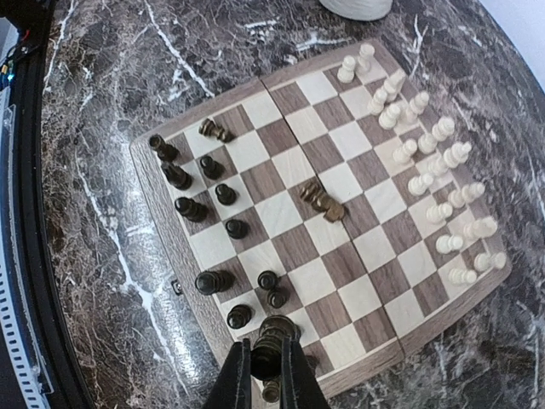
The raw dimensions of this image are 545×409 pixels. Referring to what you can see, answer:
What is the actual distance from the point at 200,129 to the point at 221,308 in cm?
15.2

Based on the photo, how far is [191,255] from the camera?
235 mm

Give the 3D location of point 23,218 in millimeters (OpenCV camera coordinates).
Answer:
(-300, 17, 276)

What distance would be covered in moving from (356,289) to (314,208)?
0.243 ft

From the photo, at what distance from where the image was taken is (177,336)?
0.802 feet

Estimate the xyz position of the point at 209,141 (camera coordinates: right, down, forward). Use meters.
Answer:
(-0.049, -0.057, 0.253)

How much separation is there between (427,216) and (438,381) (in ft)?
0.56

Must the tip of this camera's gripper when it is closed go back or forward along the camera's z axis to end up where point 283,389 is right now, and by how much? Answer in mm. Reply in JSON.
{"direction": "back", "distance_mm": 30}

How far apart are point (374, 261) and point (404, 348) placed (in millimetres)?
82

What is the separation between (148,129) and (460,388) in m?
0.43

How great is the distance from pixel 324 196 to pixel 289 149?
55 millimetres

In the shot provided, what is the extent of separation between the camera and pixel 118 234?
0.874ft

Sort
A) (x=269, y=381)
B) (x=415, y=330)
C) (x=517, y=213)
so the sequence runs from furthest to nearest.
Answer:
(x=517, y=213), (x=415, y=330), (x=269, y=381)

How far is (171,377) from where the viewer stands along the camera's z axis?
236 mm

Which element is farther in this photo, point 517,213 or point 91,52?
point 91,52

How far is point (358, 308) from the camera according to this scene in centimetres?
21.8

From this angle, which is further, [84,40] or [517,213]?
[84,40]

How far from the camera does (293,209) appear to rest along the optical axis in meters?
0.24

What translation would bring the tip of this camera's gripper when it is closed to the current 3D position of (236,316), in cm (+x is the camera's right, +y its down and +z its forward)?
(-1.9, 2.3, 9.3)

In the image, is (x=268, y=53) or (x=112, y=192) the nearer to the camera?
(x=112, y=192)

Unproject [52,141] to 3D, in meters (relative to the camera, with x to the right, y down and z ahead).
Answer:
(-0.268, -0.080, 0.295)

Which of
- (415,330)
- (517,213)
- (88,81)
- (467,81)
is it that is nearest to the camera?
(415,330)

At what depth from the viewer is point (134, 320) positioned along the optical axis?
249 millimetres

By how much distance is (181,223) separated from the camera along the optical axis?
240 mm

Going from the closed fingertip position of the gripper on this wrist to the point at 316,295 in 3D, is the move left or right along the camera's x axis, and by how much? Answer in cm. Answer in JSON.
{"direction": "right", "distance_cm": 4.1}

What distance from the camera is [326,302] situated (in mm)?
221

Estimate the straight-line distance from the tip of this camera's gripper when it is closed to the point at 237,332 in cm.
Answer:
13.8
